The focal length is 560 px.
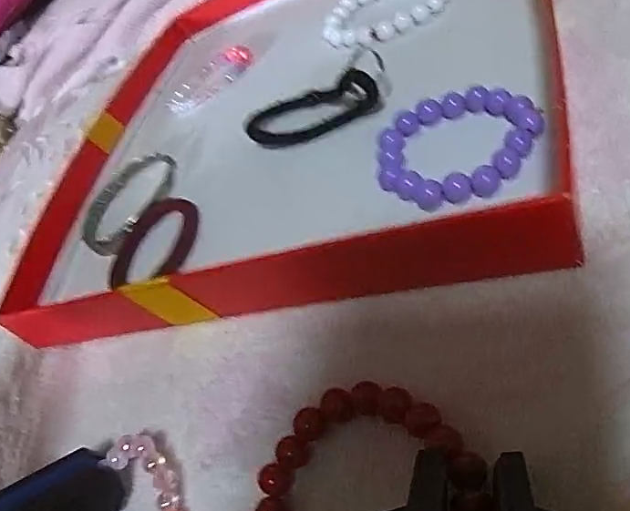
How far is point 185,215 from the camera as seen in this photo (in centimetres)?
24.4

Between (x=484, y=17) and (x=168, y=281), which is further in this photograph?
(x=484, y=17)

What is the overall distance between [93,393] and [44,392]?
4.8 centimetres

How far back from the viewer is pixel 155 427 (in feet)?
0.620

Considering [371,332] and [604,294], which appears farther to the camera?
[371,332]

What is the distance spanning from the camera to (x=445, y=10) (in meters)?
0.252

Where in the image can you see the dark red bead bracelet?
[363, 472]

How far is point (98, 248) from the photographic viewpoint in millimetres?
277

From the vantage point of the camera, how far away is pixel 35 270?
27.8 centimetres

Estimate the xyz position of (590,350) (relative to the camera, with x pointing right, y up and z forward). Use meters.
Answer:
(0.068, -0.023, 0.125)

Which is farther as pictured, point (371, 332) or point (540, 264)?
point (371, 332)

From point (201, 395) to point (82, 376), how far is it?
84 millimetres

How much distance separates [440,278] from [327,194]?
65 mm

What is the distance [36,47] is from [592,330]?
2.490ft

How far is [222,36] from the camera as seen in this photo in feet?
1.244

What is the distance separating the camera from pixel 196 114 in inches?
12.28

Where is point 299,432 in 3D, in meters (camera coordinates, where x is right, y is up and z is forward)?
(-0.006, -0.049, 0.152)

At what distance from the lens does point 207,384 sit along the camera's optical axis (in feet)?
0.612
